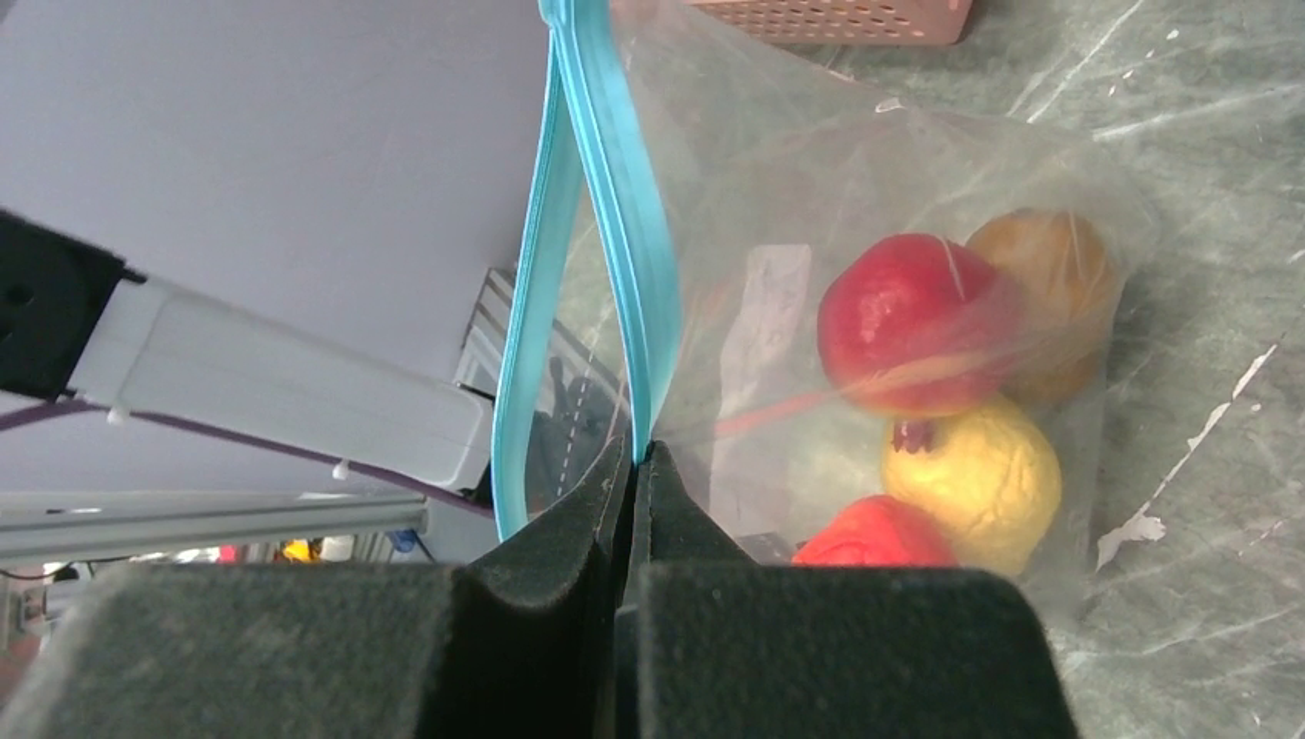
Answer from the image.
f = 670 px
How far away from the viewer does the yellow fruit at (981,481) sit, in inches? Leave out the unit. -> 10.0
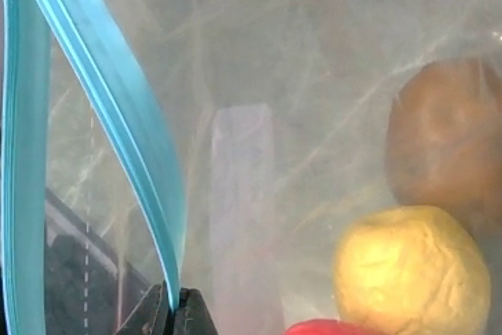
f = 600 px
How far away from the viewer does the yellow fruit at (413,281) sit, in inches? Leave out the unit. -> 9.9
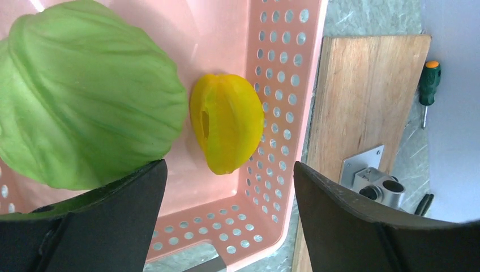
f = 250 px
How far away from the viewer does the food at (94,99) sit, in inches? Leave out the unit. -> 4.2
